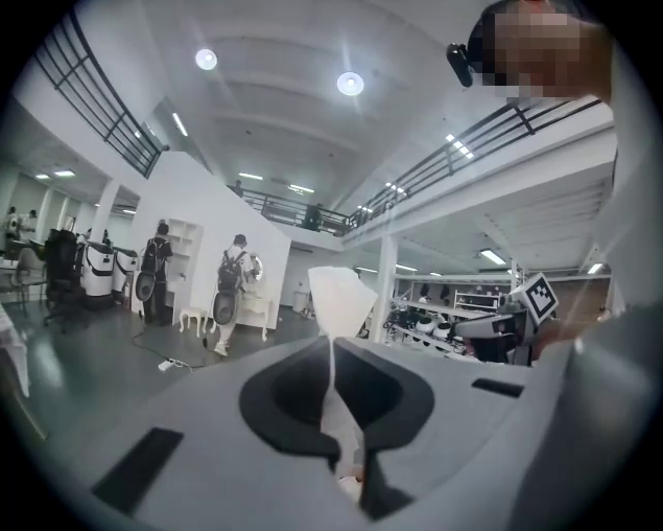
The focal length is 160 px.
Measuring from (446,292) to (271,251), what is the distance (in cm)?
346.4

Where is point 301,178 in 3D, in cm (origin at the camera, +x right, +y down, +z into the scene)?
(-137.8, -397.2, 652.3)

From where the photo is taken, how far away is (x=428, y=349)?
231.8cm

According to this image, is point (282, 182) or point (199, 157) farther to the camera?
point (282, 182)

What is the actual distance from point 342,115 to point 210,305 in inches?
228.34

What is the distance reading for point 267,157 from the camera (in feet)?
17.693

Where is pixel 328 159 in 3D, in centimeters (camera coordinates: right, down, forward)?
(-11.6, -398.5, 522.2)

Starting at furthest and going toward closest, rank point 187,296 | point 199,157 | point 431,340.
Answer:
1. point 199,157
2. point 187,296
3. point 431,340

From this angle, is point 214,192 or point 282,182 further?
point 282,182

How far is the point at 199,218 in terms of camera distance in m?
2.553

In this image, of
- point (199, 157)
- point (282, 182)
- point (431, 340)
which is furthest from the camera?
point (282, 182)

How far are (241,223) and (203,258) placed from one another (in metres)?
1.066

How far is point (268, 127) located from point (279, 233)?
4065 millimetres

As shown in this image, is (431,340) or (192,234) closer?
(431,340)

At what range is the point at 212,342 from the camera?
6.077 ft

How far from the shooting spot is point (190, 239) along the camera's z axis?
243.2 centimetres

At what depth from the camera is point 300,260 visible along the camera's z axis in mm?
5683

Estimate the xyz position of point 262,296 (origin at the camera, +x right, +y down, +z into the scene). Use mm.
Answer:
(-1439, 650, 3107)

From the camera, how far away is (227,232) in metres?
2.821

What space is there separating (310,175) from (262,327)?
6.166 meters

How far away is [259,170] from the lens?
6.180 m

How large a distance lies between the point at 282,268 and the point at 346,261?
10.015 feet

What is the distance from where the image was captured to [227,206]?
2.821 metres
